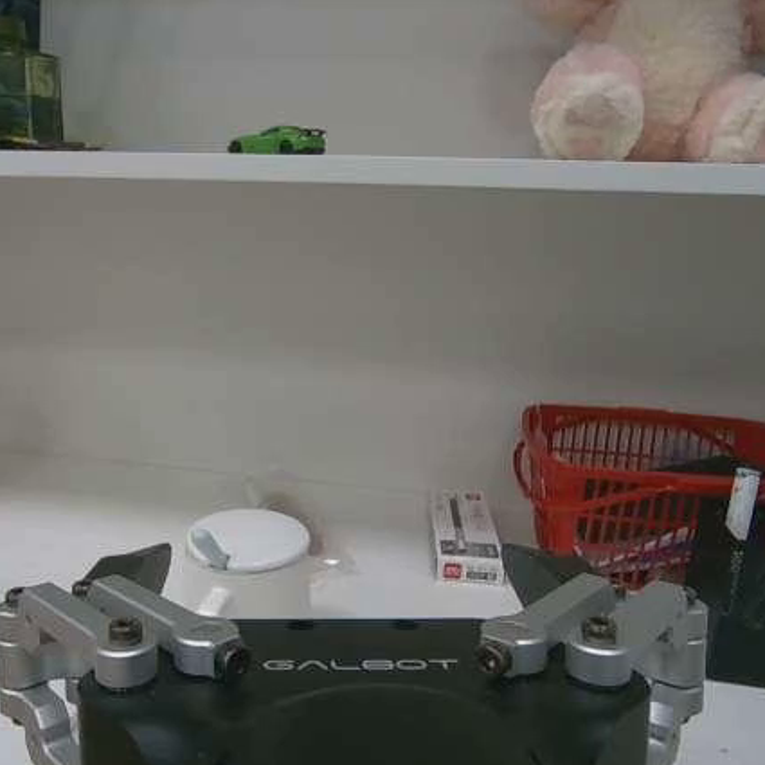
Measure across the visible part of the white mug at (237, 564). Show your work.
Real span ≈ 8.3 cm
Edges: (184, 564), (310, 564)
Apparent span = 310 - 184 = 126 px
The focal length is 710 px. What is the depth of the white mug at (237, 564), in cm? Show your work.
Distance from the camera = focal length · real span / apparent span = 710 · 8.3 / 126 = 46.8 cm
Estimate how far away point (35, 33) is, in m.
0.720
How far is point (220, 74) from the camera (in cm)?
70.7
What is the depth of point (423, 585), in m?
0.607
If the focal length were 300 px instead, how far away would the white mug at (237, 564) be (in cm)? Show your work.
Distance from the camera = focal length · real span / apparent span = 300 · 8.3 / 126 = 19.8 cm
